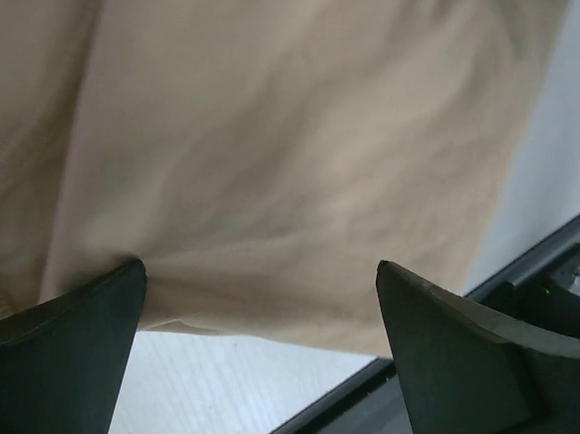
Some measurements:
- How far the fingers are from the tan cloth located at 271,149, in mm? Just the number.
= 49
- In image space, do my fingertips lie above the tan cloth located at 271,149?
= no
